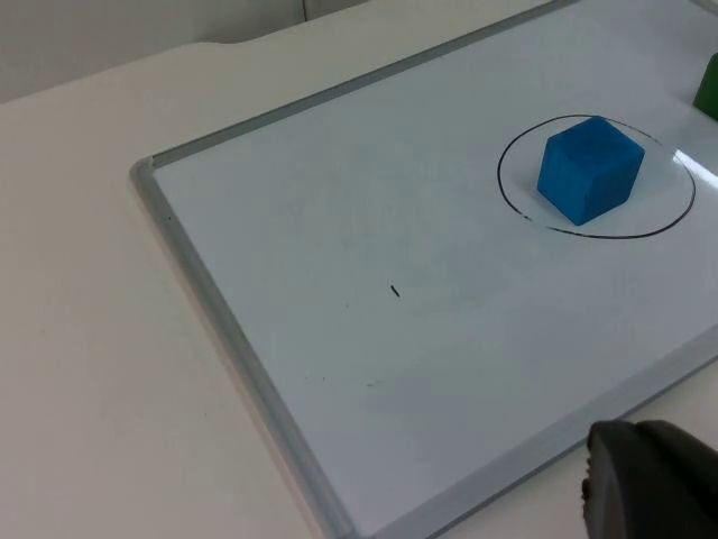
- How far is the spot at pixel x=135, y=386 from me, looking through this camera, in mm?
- Maybe 448mm.
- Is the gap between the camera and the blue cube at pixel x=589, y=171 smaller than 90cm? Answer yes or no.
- Yes.
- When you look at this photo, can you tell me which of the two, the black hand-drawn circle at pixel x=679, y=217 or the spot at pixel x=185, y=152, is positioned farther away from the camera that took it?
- It's the spot at pixel x=185, y=152.
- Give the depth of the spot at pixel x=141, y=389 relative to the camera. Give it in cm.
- I'd say 44.6cm.
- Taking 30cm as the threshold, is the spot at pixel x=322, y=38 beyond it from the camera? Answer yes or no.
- Yes.
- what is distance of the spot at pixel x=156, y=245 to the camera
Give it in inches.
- About 20.9in.
